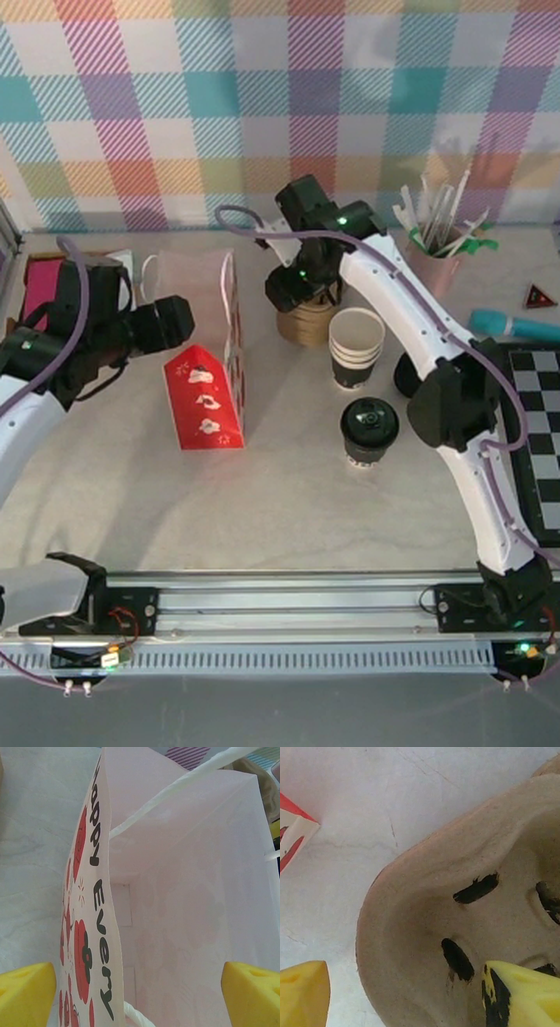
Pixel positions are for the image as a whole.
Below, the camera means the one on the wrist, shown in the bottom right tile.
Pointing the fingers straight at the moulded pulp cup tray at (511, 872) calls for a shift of 1.9in to the right and 0.1in up.
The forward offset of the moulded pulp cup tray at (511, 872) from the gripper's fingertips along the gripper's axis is 2.2in.
